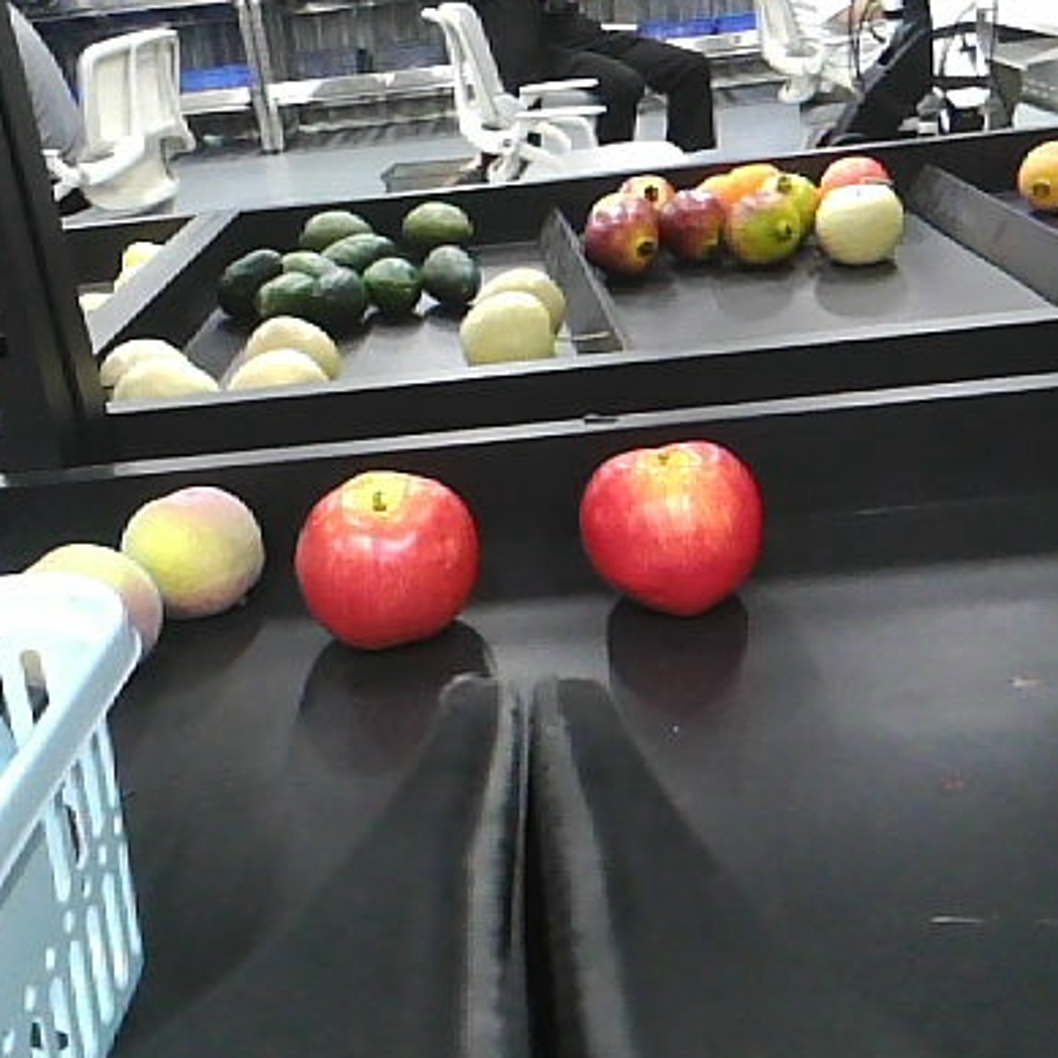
the dark apple at (670, 512) breadth - 3.8 in
the dark apple at (670, 512)–the lemon at (507, 327) distance - 15.2 in
the lemon at (507, 327)/the dark apple at (670, 512) closer to camera - the dark apple
